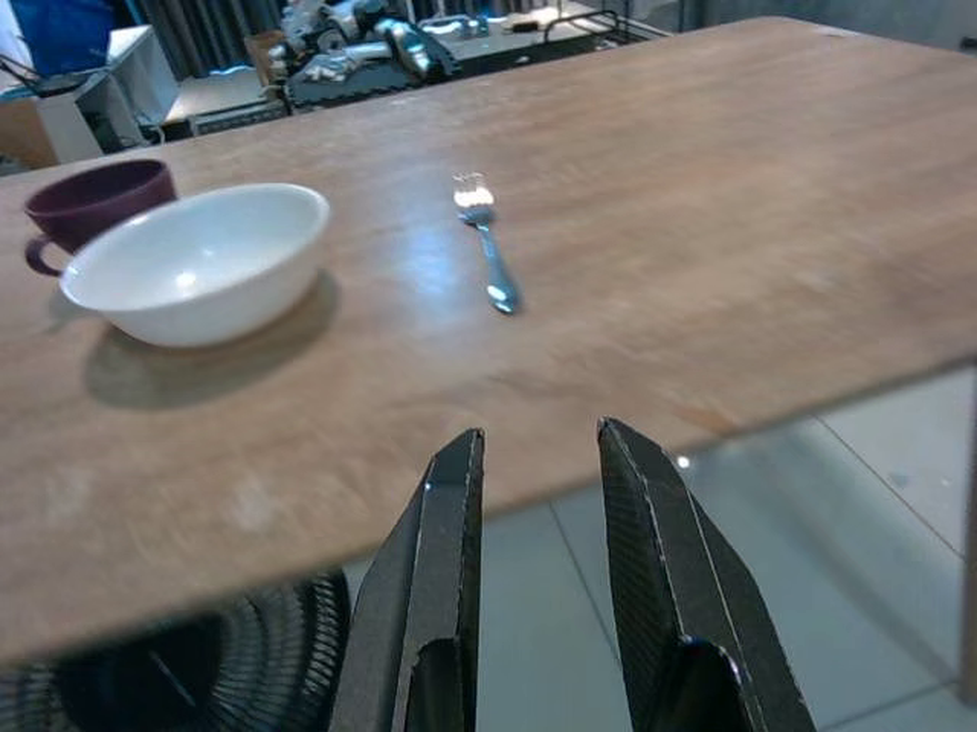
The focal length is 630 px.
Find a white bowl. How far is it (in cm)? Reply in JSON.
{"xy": [205, 267], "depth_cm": 39.2}
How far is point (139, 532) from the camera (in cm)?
24.2
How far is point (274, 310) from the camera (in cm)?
34.4
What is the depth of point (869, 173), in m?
0.405
